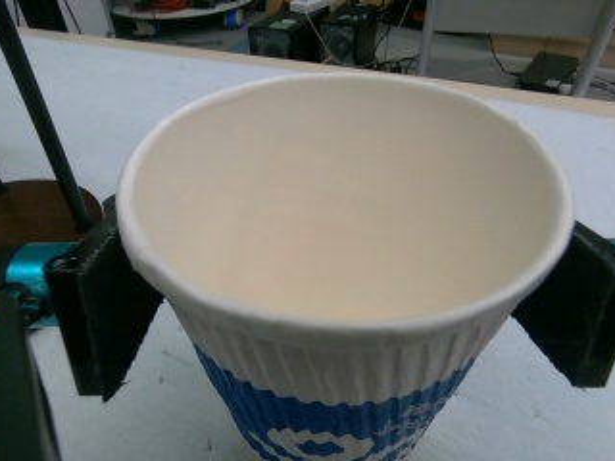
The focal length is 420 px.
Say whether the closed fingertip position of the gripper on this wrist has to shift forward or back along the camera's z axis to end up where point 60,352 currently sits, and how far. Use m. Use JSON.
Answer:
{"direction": "forward", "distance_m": 0.036}

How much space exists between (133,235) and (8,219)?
0.566 ft

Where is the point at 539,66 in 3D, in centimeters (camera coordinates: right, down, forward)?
(105.6, -75.1, 193.5)

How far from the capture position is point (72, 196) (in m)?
0.172

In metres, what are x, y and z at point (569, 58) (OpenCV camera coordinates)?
(1.239, -0.814, 2.007)

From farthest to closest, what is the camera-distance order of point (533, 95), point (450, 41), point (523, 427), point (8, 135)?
point (450, 41) > point (533, 95) > point (8, 135) > point (523, 427)

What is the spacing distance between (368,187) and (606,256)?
0.050 m

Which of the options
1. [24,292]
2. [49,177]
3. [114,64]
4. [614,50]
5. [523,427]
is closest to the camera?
[24,292]

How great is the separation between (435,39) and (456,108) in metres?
2.700

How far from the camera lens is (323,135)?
0.104 m

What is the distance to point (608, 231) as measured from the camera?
0.196m

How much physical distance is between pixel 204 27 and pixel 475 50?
170.7 centimetres

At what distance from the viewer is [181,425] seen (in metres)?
0.129

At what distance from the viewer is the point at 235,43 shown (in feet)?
8.218

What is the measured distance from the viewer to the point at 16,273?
0.236 ft

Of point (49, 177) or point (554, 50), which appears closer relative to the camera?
point (49, 177)

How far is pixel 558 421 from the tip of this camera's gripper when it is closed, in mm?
91

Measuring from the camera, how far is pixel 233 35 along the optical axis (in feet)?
8.587

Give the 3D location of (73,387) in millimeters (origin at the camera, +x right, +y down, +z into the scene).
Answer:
(-79, 53, 138)

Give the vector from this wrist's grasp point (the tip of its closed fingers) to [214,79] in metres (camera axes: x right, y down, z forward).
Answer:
(-0.082, -0.132, 0.231)

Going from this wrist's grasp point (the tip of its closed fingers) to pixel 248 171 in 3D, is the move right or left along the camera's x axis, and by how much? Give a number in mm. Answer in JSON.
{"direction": "left", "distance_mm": 19}

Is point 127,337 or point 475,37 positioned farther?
point 475,37

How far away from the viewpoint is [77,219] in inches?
7.05

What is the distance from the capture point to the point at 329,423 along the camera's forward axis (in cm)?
7.0

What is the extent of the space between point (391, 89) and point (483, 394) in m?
0.101

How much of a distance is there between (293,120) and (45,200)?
0.161 m

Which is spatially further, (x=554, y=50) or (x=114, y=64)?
(x=554, y=50)
